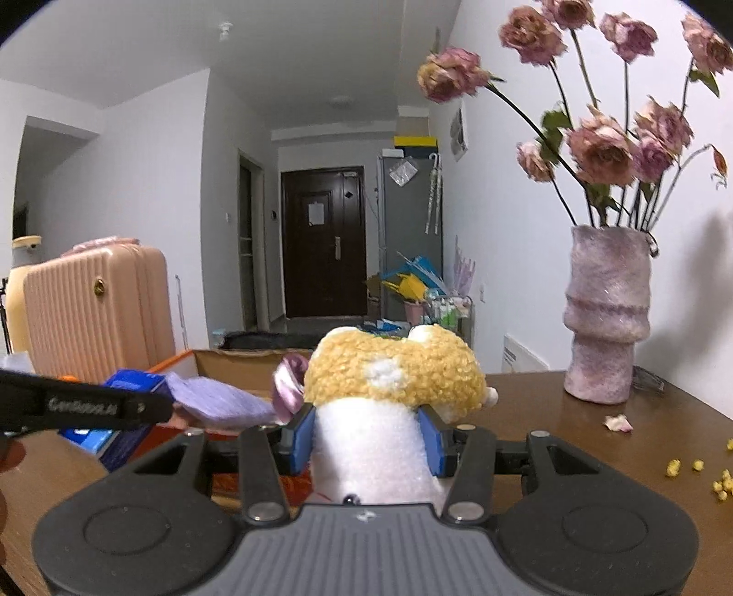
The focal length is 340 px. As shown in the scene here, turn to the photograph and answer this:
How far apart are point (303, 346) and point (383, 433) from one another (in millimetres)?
1123

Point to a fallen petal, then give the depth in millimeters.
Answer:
(618, 422), 315 millimeters

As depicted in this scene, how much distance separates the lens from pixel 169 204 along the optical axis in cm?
238.5

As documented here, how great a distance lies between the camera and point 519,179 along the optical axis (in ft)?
3.72

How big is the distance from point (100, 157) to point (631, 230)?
12.739ft

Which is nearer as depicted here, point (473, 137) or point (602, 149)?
point (602, 149)

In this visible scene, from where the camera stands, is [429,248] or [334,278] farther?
[334,278]

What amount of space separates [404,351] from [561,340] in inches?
37.01

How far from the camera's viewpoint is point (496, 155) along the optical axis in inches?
52.34

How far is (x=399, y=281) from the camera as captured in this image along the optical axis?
2763mm

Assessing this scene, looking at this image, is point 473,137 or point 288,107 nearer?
point 473,137

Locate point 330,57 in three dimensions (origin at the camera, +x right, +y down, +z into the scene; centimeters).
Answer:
(-32.3, -239.5, 226.8)

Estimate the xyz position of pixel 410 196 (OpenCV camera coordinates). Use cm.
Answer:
(37.1, -116.5, 278.5)

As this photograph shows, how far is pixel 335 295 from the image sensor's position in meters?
4.79

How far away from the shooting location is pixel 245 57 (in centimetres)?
206.7

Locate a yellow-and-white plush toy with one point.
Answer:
[389, 371]

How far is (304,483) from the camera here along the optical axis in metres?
0.24

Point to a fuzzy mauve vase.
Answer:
[607,316]

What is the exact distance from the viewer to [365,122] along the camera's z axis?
3.96m

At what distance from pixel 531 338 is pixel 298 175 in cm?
421.2
